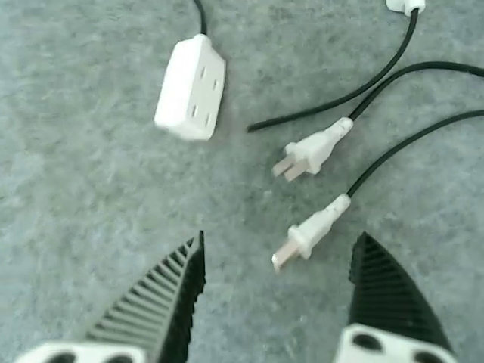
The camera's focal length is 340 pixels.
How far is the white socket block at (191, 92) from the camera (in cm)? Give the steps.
Actual size ≈ 5.1 cm
Edge pixels: (180, 137), (206, 35)
Size in the image = √((206 − 180)² + (137 − 35)²) = 105 px
Depth = focal length × actual size / size in the image = 340 × 5.1 / 105 = 16.5 cm
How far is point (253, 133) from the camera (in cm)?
18.1
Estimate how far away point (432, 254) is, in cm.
17.2
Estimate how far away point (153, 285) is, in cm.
9.6
